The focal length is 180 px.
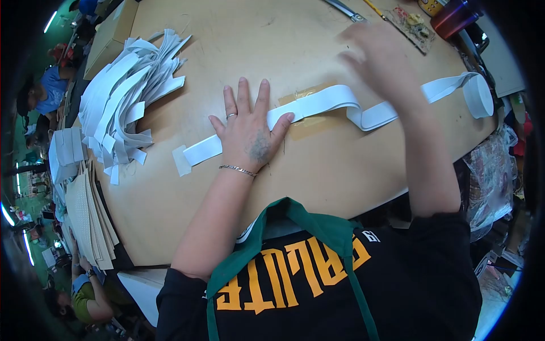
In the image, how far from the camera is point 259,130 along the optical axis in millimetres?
242

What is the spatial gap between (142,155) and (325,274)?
0.40m

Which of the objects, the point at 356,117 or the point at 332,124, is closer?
the point at 356,117

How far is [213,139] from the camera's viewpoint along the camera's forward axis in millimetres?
280

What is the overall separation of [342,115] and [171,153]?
1.028ft

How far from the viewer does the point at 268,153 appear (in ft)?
0.81

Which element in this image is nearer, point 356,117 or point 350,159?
point 356,117

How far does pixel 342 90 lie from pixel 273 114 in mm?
112

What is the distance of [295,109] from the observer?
0.828 ft

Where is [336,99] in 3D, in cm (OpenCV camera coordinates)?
(9.0, -10.1, 21.2)

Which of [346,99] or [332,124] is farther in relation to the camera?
[332,124]

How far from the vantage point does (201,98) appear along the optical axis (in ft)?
0.90

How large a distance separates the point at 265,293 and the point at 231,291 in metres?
0.04

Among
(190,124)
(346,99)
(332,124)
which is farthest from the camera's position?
(190,124)

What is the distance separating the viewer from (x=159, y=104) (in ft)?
0.93

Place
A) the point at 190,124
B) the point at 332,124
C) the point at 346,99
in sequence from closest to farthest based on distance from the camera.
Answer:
the point at 346,99 < the point at 332,124 < the point at 190,124

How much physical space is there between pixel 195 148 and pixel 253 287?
23.5 cm

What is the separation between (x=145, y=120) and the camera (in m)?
0.29

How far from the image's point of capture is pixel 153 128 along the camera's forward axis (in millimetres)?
293

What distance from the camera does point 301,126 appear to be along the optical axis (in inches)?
10.25

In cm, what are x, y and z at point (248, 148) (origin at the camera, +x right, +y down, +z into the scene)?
(-3.1, -3.5, 23.6)

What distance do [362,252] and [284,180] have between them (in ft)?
0.52

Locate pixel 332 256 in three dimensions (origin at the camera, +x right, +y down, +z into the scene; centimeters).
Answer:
(7.3, 9.7, 18.1)
